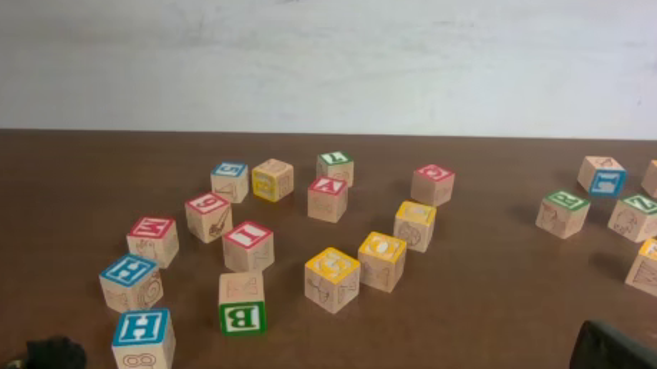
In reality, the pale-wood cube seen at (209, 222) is 39 millimeters wide.
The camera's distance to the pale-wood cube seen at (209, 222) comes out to 404 millimeters.
